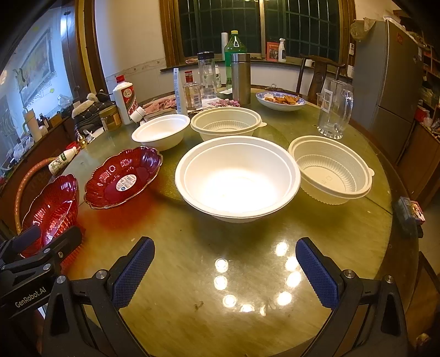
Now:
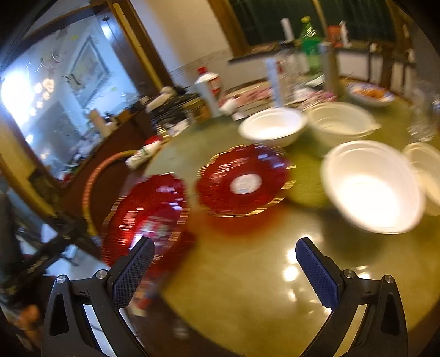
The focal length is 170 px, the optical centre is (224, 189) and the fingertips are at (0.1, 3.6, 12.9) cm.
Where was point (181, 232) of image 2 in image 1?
[72, 227]
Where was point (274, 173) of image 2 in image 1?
[150, 172]
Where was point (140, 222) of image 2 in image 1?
[48, 219]
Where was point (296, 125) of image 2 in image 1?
[179, 128]
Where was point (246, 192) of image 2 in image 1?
[124, 189]
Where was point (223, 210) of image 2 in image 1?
[103, 205]
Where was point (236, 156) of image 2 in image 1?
[123, 158]
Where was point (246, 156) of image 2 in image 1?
[131, 158]
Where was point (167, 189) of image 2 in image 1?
[69, 189]
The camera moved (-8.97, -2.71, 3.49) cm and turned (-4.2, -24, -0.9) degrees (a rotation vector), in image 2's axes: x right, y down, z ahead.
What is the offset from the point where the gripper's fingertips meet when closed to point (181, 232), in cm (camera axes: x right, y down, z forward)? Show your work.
Match in image 1: (72, 227)
Lens distortion: too large to triangulate
Depth by eye ≈ 23.0 cm
Right of the camera ≈ -6.1 cm
Down from the camera ≈ 6.2 cm
Offset = (right, down, depth) - fingertips = (-6.1, 6.2, 23.0) - (0.1, 3.6, 12.9) = (-6.2, 2.6, 10.1) cm
Between the fingers? no
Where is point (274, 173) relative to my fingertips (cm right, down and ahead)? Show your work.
Match in image 1: (150, 172)
Lens distortion: too large to triangulate
Depth by eye ≈ 26.4 cm
Right of the camera ≈ 8.0 cm
Down from the camera ≈ -2.4 cm
Offset = (right, down, depth) - fingertips = (8.0, -2.4, 26.4) - (0.1, 3.6, 12.9) = (7.9, -6.0, 13.5) cm
Between the fingers? no
